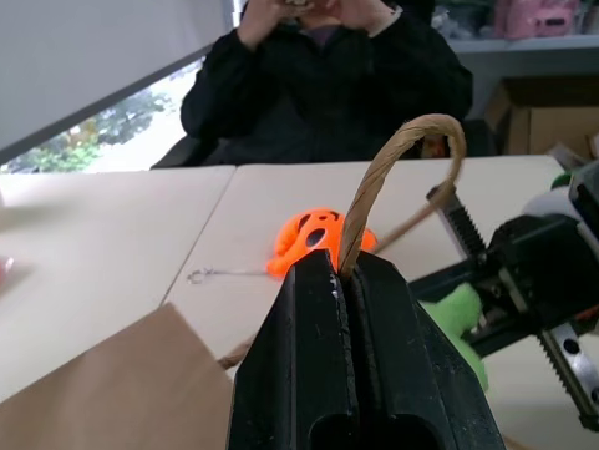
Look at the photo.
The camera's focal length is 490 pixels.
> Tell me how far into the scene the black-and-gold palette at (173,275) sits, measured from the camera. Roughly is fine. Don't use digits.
black-and-gold palette not visible
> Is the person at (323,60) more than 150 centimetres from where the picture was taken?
no
